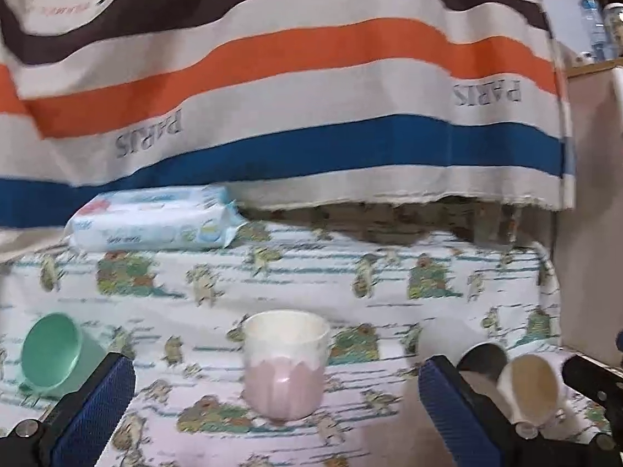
true width of the pink-and-white mug (centimetres): 7.6
Distance (the hanging striped towel @ (221, 56), the green cup @ (53, 353)) (centimetres): 42.3
distance from camera to the green cup (centimetres): 31.7
farther from viewpoint the pink-and-white mug vs the hanging striped towel: hanging striped towel
